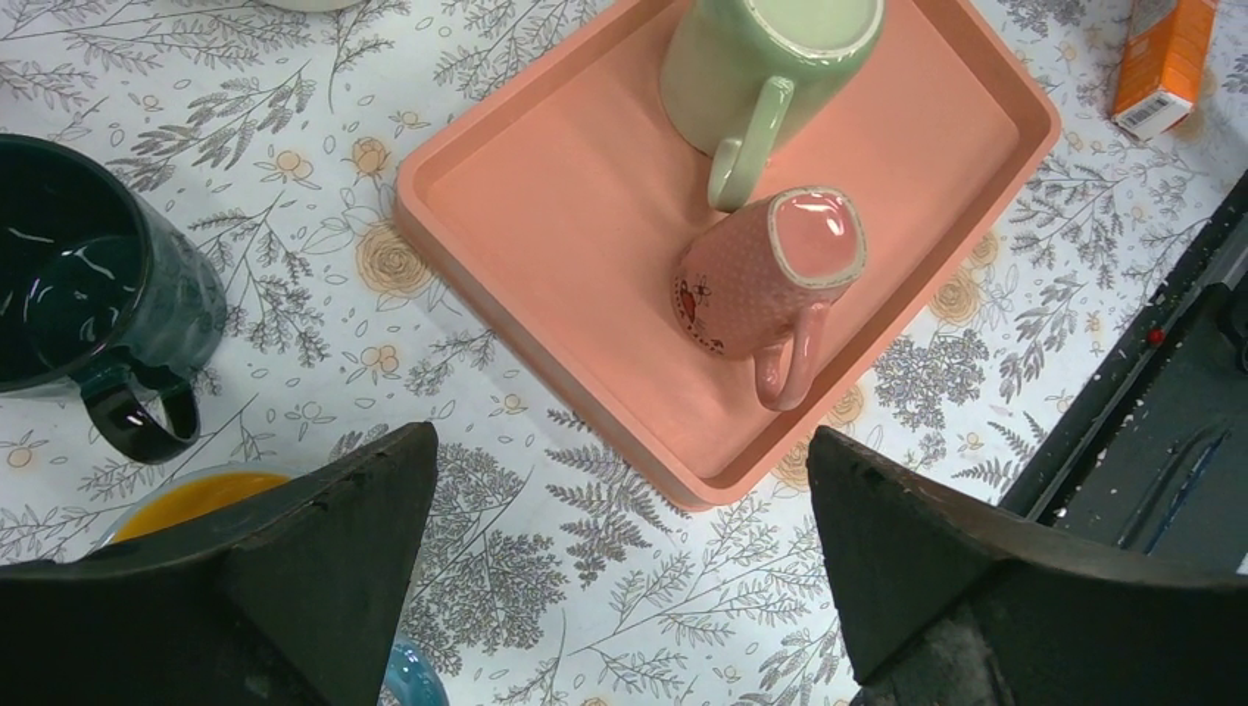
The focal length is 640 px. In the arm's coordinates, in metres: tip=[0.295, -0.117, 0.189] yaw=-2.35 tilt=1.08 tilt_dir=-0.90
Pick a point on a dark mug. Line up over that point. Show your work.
Dark mug: at (111, 287)
Going straight down, the gripper lands at: (545, 464)
Offset right in the image ≈ -0.196 m
Offset up in the image ≈ 0.075 m
Image right, in the arm's axes = (cos(yaw), sin(yaw)) = (cos(-2.35), sin(-2.35)) = (-0.703, -0.711)
Image up, in the arm's axes = (-sin(yaw), cos(yaw)) = (0.711, -0.703)
Move = offset right × image right + offset up × image up = -0.196 × (-0.703, -0.711) + 0.075 × (0.711, -0.703) = (0.191, 0.087) m
Goal = tip + move = (0.295, -0.117) + (0.191, 0.087) = (0.486, -0.030) m
Length of the move = √(0.191² + 0.087²) = 0.210 m
Lined up before the move (within 0.02 m)? 0.210 ≥ 0.02, so no
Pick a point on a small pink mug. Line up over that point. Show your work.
Small pink mug: at (768, 268)
Going straight down, the gripper lands at: (545, 464)
Offset right in the image ≈ 0.077 m
Offset up in the image ≈ 0.074 m
Image right, in the arm's axes = (cos(yaw), sin(yaw)) = (cos(-2.35), sin(-2.35)) = (-0.703, -0.711)
Image up, in the arm's axes = (-sin(yaw), cos(yaw)) = (0.711, -0.703)
Move = offset right × image right + offset up × image up = 0.077 × (-0.703, -0.711) + 0.074 × (0.711, -0.703) = (-0.002, -0.107) m
Goal = tip + move = (0.295, -0.117) + (-0.002, -0.107) = (0.293, -0.224) m
Length of the move = √((-0.002)² + (-0.107)²) = 0.107 m
Lined up before the move (within 0.02 m)? 0.107 ≥ 0.02, so no
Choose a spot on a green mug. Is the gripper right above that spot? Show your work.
Green mug: at (764, 55)
Going straight down, the gripper lands at: (545, 464)
Offset right in the image ≈ 0.080 m
Offset up in the image ≈ 0.172 m
Image right, in the arm's axes = (cos(yaw), sin(yaw)) = (cos(-2.35), sin(-2.35)) = (-0.703, -0.711)
Image up, in the arm's axes = (-sin(yaw), cos(yaw)) = (0.711, -0.703)
Move = offset right × image right + offset up × image up = 0.080 × (-0.703, -0.711) + 0.172 × (0.711, -0.703) = (0.066, -0.178) m
Goal = tip + move = (0.295, -0.117) + (0.066, -0.178) = (0.361, -0.295) m
Length of the move = √(0.066² + (-0.178)²) = 0.190 m
Lined up (within 0.02 m)? 0.190 ≥ 0.02, so no
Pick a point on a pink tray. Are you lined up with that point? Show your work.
Pink tray: at (552, 209)
Going straight down, the gripper lands at: (545, 464)
Offset right in the image ≈ -0.002 m
Offset up in the image ≈ 0.129 m
Image right, in the arm's axes = (cos(yaw), sin(yaw)) = (cos(-2.35), sin(-2.35)) = (-0.703, -0.711)
Image up, in the arm's axes = (-sin(yaw), cos(yaw)) = (0.711, -0.703)
Move = offset right × image right + offset up × image up = -0.002 × (-0.703, -0.711) + 0.129 × (0.711, -0.703) = (0.093, -0.089) m
Goal = tip + move = (0.295, -0.117) + (0.093, -0.089) = (0.388, -0.206) m
Length of the move = √(0.093² + (-0.089)²) = 0.129 m
Lined up (within 0.02 m)? 0.129 ≥ 0.02, so no
